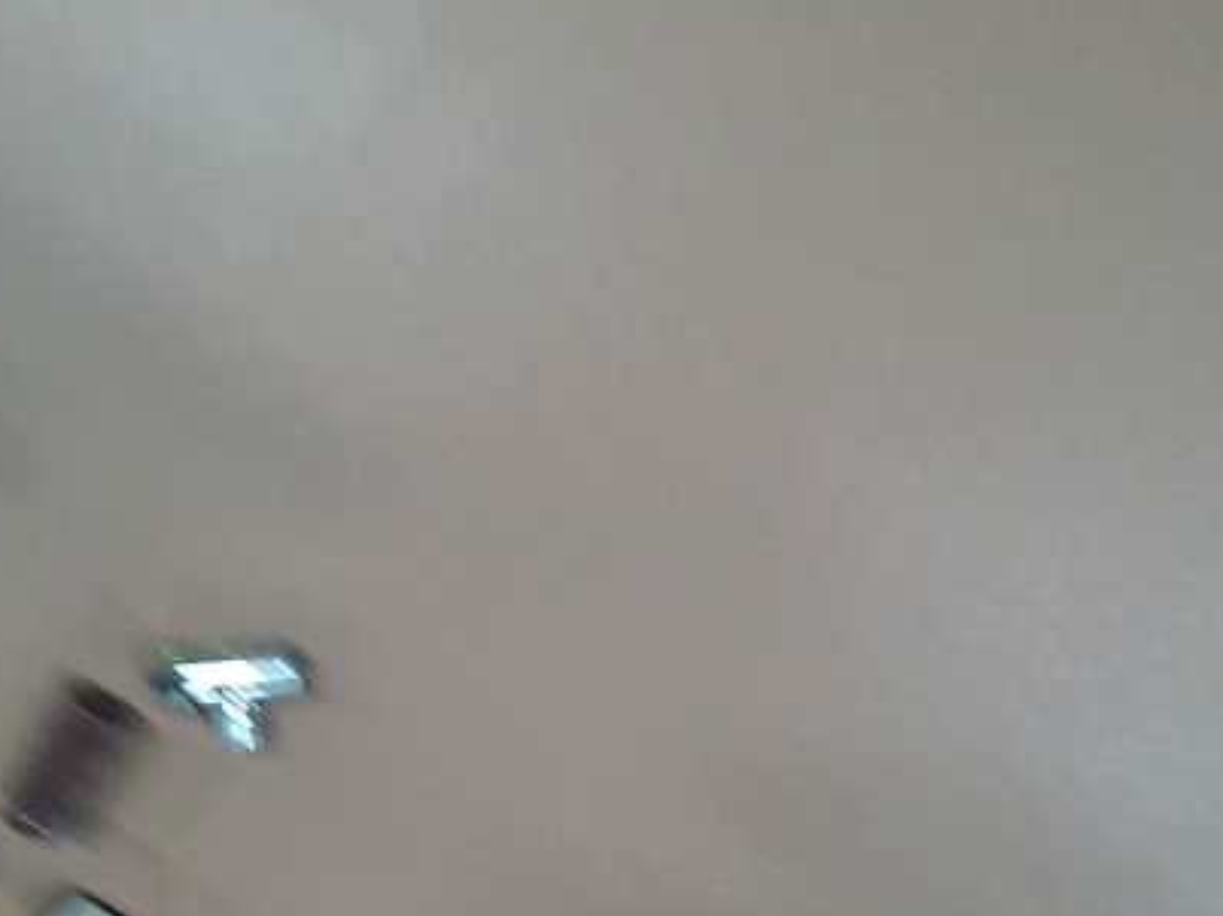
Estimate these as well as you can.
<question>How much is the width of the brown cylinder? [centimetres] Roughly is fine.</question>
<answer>3 cm</answer>
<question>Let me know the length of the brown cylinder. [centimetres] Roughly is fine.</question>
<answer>6 cm</answer>
